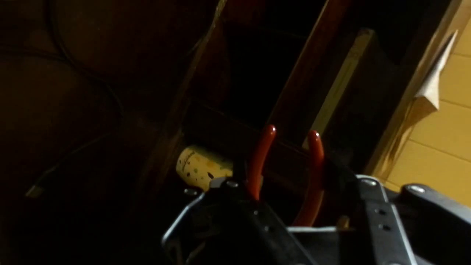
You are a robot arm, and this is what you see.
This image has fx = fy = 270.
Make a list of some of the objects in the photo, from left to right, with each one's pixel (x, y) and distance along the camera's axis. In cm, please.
black cable: [37, 188]; 27.3 cm
yellow patterned cup: [197, 165]; 37.6 cm

